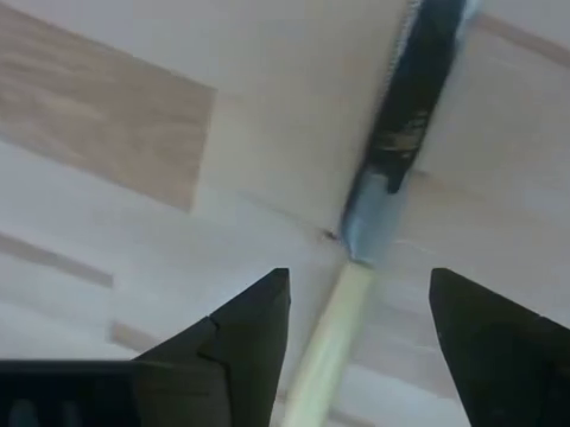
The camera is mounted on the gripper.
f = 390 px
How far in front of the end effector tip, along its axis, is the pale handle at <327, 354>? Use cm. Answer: 2.9cm
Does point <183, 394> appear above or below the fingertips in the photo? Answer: below
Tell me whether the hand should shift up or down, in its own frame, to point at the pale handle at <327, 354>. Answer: down
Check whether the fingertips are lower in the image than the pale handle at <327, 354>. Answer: no
